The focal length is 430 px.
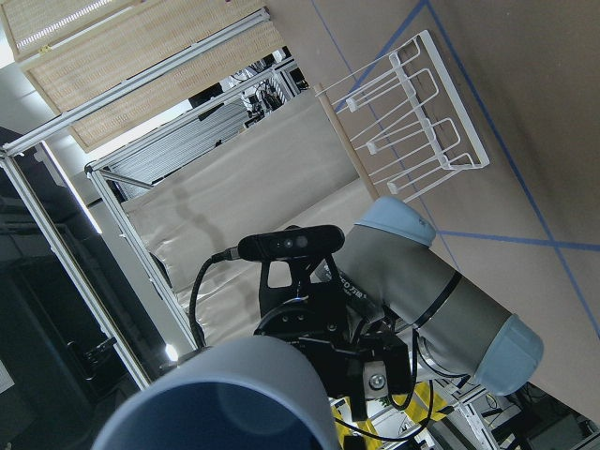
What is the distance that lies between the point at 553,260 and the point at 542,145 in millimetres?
205

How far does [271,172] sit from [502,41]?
1401 mm

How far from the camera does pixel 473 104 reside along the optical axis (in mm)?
630

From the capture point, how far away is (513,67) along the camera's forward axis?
1.692ft

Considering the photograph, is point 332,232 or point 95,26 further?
point 95,26

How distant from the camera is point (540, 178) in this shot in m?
0.582

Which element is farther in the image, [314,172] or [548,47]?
[314,172]

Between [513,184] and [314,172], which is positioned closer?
[513,184]

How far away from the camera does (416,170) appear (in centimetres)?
94.1

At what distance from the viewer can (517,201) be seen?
2.171 feet

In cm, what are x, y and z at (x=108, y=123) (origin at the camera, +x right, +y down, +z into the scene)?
(-78.1, -40.8, 175.8)

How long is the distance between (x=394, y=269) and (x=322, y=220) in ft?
4.565

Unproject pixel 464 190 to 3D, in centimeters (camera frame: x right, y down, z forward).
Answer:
(30.3, -6.0, 79.8)

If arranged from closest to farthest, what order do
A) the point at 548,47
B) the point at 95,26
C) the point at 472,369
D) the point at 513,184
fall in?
the point at 472,369 < the point at 548,47 < the point at 513,184 < the point at 95,26

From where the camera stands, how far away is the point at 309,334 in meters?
0.328

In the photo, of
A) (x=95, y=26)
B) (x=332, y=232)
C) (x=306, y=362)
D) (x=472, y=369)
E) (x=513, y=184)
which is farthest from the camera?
(x=95, y=26)

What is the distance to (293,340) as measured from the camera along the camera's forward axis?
321 millimetres

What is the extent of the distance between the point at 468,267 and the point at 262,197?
41.64 inches

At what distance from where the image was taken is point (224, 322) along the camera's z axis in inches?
73.45

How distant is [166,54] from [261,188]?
25.51 inches

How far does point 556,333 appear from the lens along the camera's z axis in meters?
0.766

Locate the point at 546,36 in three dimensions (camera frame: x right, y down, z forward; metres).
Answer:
(0.255, -0.195, 0.447)

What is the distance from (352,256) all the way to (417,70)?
0.417 meters
